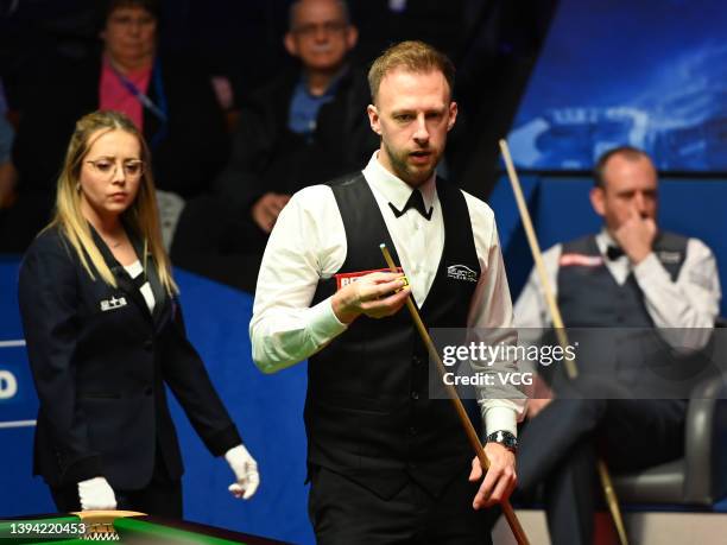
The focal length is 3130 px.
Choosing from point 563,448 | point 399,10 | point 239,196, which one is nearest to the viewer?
point 563,448

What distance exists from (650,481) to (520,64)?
11.9 ft

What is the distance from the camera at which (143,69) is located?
10.8 meters

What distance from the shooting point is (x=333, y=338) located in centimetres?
577

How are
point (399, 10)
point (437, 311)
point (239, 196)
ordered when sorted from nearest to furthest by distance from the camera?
1. point (437, 311)
2. point (239, 196)
3. point (399, 10)

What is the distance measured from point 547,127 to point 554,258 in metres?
1.76

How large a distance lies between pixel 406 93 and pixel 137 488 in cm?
173

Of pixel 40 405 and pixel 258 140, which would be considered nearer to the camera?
pixel 40 405

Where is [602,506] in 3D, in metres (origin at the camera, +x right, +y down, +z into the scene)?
(0.67, 0.66, 8.78)

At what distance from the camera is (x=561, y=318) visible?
9937 mm

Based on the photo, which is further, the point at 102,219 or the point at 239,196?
the point at 239,196

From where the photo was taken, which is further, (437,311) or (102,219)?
(102,219)

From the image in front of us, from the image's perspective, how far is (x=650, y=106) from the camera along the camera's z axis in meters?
11.9

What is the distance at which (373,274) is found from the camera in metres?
5.39

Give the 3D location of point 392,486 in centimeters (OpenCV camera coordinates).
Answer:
(5, 40, 583)

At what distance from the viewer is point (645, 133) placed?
38.5 feet

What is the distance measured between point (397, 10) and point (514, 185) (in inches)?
133

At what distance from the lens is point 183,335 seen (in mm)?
7512

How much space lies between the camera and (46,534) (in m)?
5.69

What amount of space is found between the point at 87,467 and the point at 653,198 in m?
3.59

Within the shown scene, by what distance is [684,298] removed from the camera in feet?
31.5

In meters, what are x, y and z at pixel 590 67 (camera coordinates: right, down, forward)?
(0.88, -0.79, 12.11)

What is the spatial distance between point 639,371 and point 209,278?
142 centimetres
